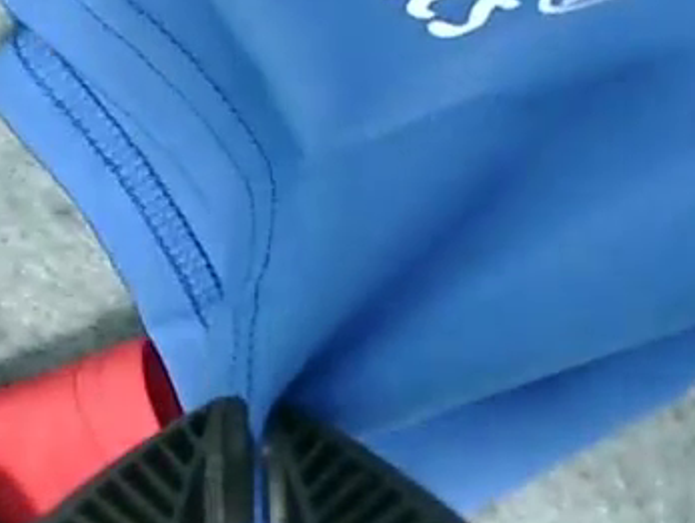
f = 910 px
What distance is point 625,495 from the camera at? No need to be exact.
20 cm

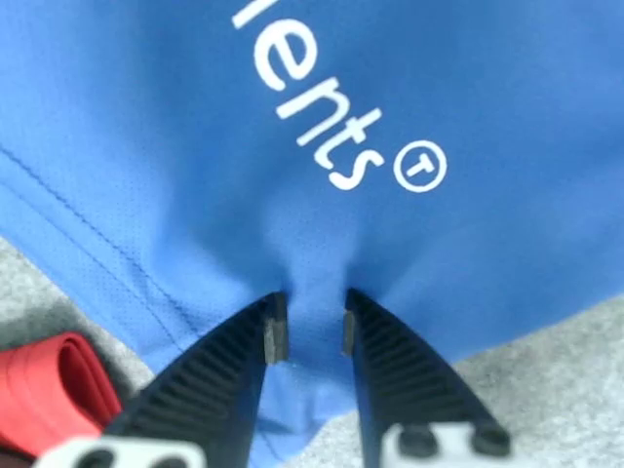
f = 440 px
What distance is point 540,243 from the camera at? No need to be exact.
12 cm

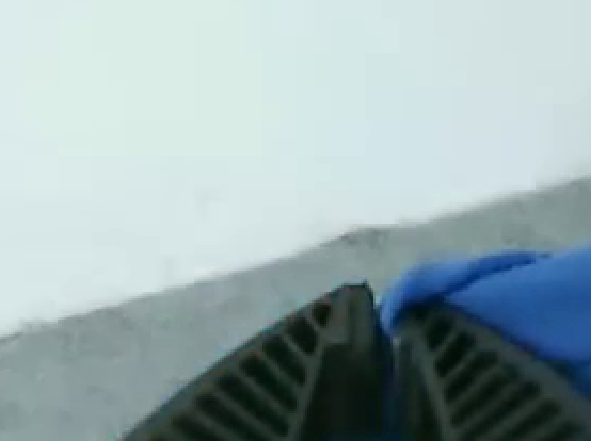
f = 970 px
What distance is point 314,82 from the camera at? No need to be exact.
44 cm

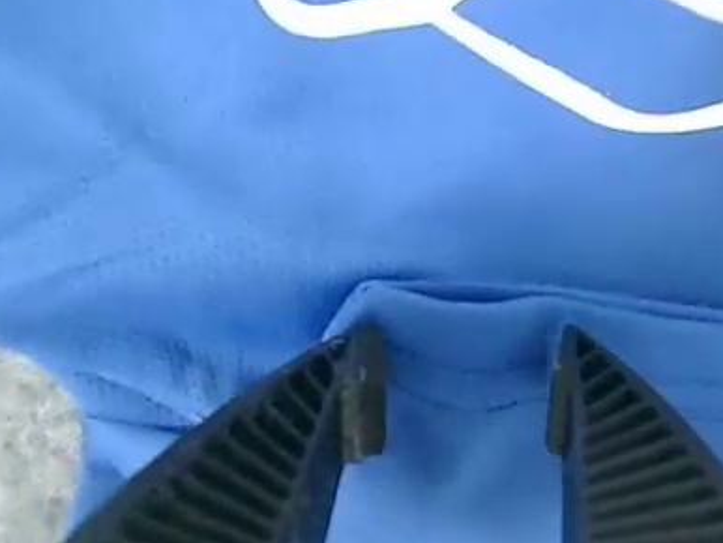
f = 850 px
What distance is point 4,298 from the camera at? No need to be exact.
14 cm

